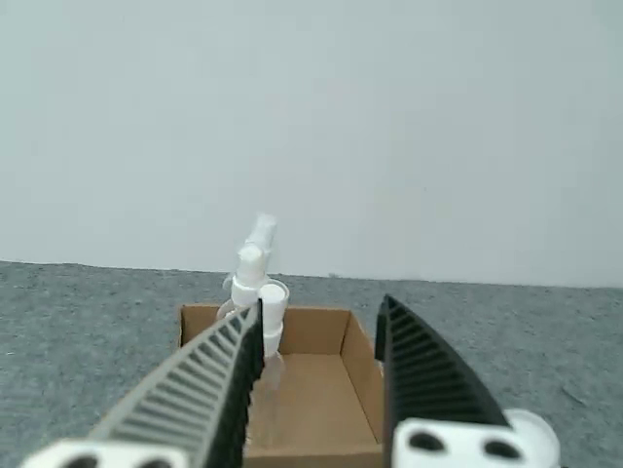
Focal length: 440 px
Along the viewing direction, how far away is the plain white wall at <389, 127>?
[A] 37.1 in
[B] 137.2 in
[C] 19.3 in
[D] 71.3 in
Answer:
C
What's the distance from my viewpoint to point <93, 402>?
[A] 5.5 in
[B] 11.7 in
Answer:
B
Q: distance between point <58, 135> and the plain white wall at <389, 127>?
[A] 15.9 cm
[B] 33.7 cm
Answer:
B
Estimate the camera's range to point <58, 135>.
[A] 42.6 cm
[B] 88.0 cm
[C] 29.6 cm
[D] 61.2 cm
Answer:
A
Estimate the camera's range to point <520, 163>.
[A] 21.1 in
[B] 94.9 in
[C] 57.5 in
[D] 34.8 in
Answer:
A
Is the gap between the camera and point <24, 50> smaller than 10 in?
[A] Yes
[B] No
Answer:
B
